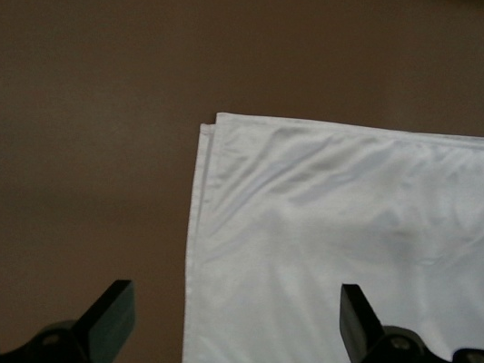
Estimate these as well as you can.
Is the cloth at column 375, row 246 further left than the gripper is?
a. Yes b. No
b.
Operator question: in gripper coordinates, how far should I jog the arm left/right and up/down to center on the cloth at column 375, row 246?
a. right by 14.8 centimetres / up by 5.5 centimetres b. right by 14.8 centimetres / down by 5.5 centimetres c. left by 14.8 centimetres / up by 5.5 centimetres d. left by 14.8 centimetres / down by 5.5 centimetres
b.
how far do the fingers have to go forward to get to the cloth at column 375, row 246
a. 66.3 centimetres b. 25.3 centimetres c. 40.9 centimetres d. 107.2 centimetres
b.
